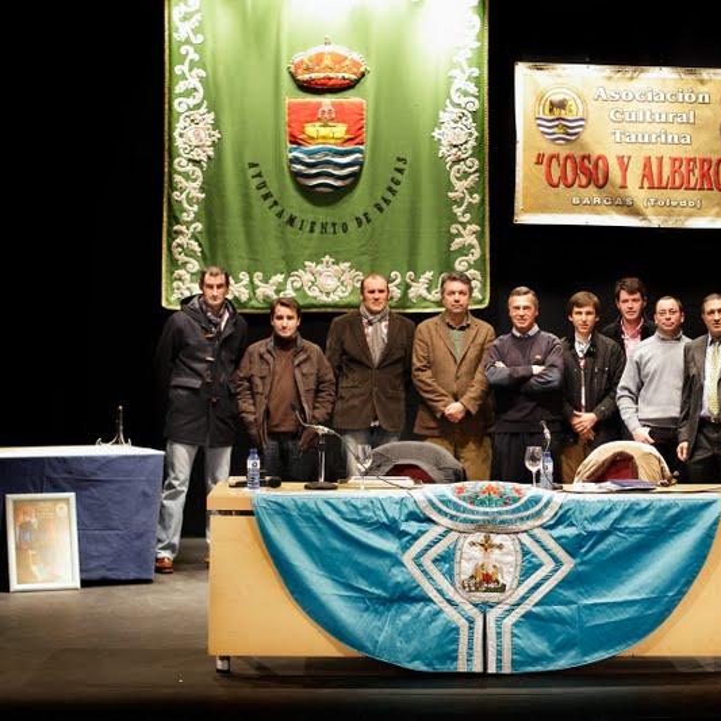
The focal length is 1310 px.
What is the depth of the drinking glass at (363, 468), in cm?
481.2
